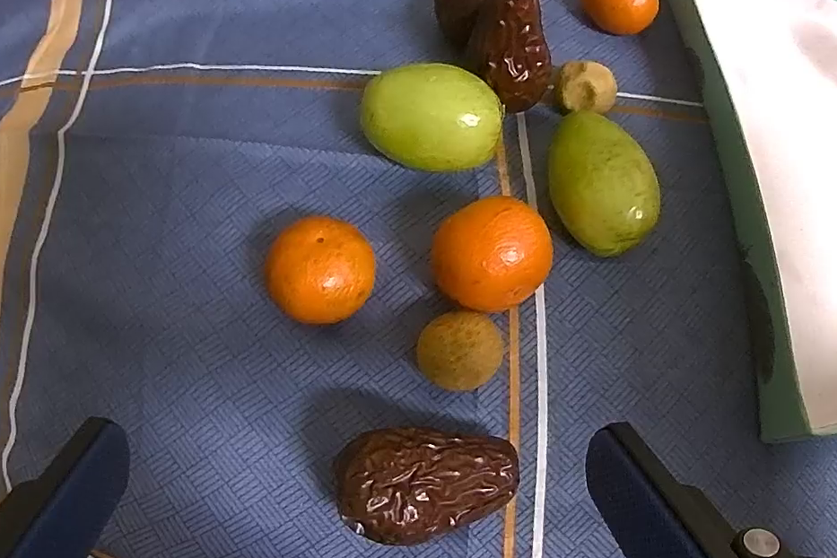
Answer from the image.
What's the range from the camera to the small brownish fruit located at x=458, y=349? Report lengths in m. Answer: Maybe 0.161 m.
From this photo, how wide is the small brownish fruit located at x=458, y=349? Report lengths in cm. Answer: It's about 2.6 cm across.
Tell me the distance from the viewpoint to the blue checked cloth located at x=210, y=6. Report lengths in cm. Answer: Maybe 24.5 cm.
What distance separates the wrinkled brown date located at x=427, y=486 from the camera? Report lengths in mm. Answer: That's 144 mm.
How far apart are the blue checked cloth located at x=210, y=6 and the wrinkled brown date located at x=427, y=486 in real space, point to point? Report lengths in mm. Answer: About 232 mm.
